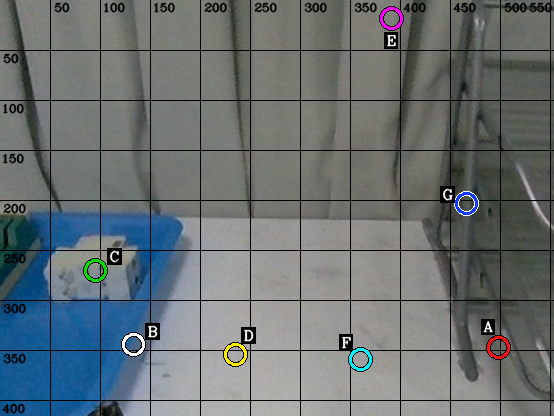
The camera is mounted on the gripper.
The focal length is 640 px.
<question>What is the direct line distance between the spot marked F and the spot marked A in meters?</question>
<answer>0.122</answer>
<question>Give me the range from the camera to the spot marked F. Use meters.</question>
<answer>0.519</answer>
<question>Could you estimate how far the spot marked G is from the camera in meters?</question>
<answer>0.510</answer>
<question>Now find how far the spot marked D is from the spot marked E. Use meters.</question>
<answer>0.345</answer>
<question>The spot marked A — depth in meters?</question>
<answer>0.530</answer>
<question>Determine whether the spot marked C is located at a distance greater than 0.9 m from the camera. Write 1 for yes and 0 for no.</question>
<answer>0</answer>
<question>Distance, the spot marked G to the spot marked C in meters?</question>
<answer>0.331</answer>
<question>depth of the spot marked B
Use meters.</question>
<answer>0.540</answer>
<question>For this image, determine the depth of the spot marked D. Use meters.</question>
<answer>0.526</answer>
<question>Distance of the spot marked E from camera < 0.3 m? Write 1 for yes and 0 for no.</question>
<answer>0</answer>
